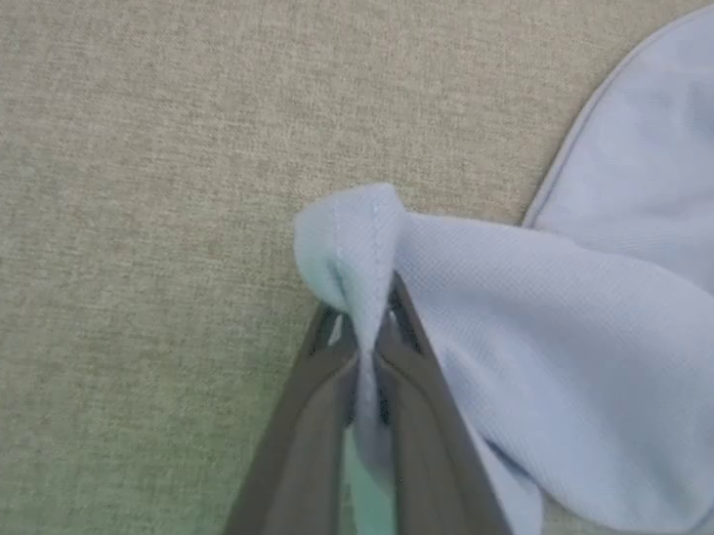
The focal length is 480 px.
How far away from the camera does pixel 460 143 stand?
148 mm

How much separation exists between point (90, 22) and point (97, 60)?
14 mm

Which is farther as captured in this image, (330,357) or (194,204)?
(194,204)

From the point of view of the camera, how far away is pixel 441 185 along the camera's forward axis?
5.56 inches

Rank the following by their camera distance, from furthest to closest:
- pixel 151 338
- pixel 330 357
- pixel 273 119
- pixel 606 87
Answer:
pixel 606 87
pixel 273 119
pixel 151 338
pixel 330 357

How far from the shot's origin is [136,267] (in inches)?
4.55

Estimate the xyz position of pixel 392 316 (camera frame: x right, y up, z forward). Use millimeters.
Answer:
(7, -10, 96)

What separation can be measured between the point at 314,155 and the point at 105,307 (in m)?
0.066

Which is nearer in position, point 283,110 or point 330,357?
point 330,357

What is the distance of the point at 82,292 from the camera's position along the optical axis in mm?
111

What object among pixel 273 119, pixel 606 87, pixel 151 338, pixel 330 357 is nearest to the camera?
pixel 330 357

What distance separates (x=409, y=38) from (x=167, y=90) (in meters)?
0.080

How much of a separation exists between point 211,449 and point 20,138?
0.092 m

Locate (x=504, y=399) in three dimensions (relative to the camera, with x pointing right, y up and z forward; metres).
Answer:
(0.036, -0.032, 0.120)

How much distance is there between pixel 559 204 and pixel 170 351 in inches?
4.52

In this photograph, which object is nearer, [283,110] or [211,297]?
[211,297]

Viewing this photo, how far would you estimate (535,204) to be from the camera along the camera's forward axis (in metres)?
0.144

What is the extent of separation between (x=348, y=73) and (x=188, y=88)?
48 mm

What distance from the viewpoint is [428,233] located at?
0.376ft

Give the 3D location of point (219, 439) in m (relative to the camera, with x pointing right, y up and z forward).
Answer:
(-0.031, -0.039, 0.108)

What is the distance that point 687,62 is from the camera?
17.5cm

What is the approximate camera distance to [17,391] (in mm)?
102

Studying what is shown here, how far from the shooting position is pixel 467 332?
12.1 centimetres
